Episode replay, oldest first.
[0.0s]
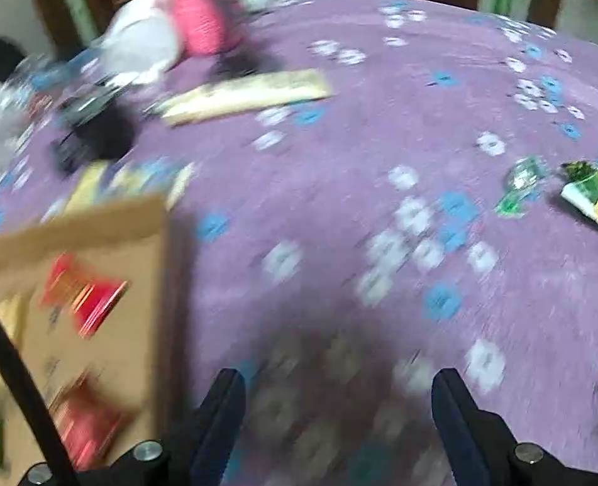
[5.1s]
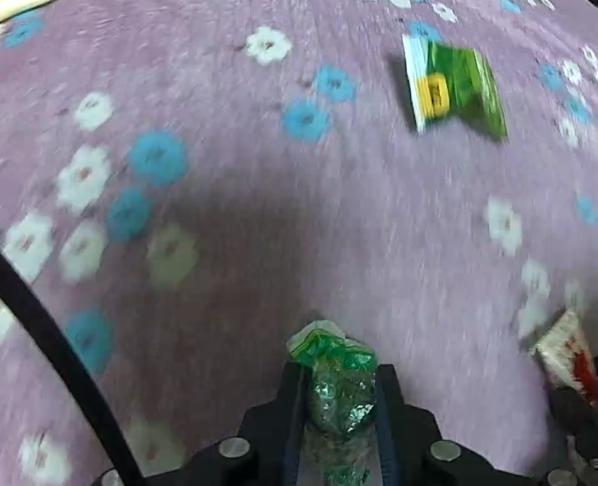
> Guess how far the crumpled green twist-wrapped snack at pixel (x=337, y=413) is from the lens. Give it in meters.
0.107 m
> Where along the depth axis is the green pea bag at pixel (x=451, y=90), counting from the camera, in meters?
0.172 m
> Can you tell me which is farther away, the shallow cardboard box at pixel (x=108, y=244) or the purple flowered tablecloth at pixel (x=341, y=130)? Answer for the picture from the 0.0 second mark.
the purple flowered tablecloth
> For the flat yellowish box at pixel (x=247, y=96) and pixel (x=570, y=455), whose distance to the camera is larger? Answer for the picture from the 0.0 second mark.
the flat yellowish box at pixel (x=247, y=96)
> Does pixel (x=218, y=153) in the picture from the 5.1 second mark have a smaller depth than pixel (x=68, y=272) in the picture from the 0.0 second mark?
yes
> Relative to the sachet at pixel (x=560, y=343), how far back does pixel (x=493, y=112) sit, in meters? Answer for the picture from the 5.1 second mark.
0.027 m
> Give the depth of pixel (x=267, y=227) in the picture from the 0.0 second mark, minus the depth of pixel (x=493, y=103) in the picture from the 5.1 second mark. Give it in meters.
0.074 m
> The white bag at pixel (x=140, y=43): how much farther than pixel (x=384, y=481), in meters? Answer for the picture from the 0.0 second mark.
0.186 m
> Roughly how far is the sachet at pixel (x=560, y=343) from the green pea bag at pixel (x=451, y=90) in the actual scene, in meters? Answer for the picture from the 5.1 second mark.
0.134 m
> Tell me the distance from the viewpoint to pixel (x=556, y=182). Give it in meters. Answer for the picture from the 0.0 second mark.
0.248 m
